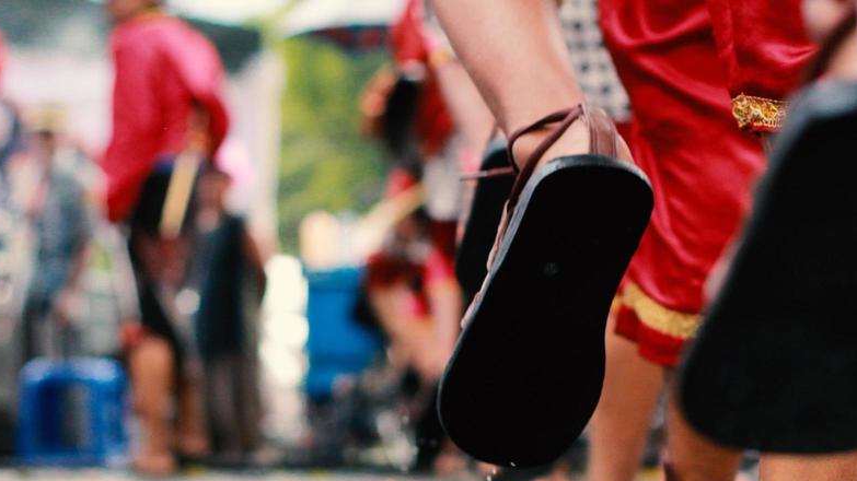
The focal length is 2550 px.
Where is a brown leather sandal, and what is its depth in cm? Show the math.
Position in the image: (546, 297)
Opposite edges: (495, 461), (604, 115)
Span in the image = sqrt((604 - 495)^2 + (461 - 115)^2) = 363 px
Real span ≈ 23.7 cm
Depth = focal length * real span / span in the image = 2550 * 23.7 / 363 = 166.5 cm
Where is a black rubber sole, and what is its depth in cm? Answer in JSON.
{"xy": [841, 270], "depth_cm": 129.7}
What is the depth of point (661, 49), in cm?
202.9
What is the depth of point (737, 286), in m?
1.290
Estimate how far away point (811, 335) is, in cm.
130.8
